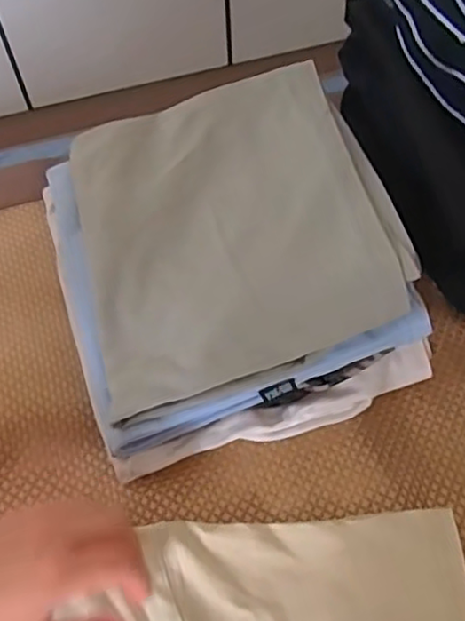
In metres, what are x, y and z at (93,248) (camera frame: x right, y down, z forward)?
(-0.106, -0.048, 0.497)

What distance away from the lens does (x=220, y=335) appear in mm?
422

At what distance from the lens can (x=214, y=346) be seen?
1.382 feet

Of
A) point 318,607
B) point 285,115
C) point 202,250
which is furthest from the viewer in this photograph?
point 285,115

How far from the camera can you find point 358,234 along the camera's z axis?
0.425 meters

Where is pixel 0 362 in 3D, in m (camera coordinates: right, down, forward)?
(-0.174, 0.039, 0.491)

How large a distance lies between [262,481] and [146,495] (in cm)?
7.8

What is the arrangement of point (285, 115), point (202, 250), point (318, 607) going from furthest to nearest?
point (285, 115)
point (202, 250)
point (318, 607)

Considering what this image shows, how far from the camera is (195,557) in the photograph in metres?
0.417

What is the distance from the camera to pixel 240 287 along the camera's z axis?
16.89 inches

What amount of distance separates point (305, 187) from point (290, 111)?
0.087 metres

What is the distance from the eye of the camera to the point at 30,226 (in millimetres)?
564

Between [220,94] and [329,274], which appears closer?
[329,274]

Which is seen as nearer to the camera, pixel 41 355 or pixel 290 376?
pixel 290 376

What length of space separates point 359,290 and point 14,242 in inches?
12.18

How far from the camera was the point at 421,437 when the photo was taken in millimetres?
459

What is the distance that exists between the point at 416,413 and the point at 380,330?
8.9 cm

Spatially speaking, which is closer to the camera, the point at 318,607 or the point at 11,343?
the point at 318,607

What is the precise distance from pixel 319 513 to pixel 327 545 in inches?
0.90

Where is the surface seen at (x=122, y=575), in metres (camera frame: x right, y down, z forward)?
(-0.059, 0.142, 0.361)

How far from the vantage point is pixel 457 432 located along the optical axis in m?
0.457

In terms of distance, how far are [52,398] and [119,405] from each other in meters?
0.079

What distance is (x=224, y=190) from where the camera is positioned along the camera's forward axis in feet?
1.595
